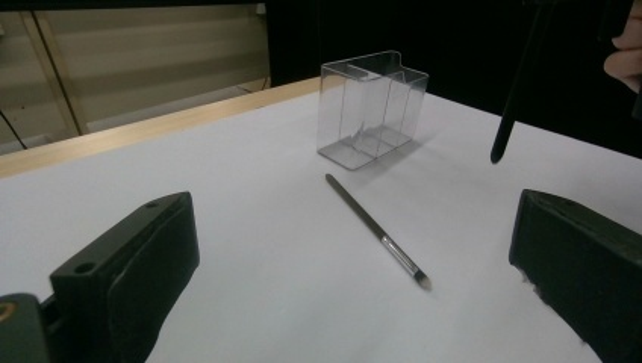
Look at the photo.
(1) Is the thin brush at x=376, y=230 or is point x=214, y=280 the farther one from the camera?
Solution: the thin brush at x=376, y=230
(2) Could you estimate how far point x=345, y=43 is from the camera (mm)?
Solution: 1295 mm
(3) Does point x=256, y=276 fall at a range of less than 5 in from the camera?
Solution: no
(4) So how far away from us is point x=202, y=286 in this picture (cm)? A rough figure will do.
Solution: 22 cm
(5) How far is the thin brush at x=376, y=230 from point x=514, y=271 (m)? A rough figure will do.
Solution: 0.11 m
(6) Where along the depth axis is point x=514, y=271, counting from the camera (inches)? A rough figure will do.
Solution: 10 in
